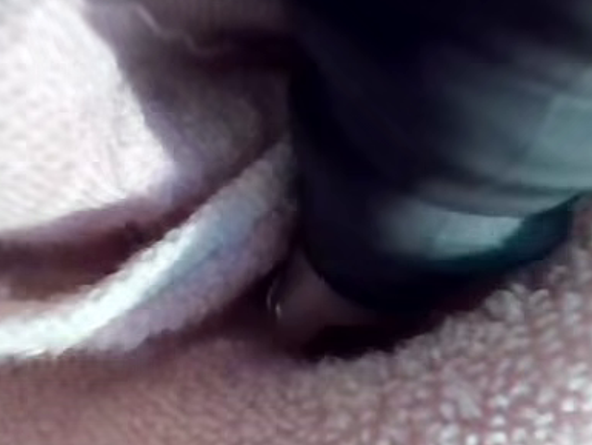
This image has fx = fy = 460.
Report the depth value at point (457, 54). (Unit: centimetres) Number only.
6.9
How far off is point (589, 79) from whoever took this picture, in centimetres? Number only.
6.2
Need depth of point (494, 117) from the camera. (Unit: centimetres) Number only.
7.0
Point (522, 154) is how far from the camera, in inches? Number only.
2.8
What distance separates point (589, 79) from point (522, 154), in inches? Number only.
0.5
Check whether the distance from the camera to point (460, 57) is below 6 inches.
Yes.
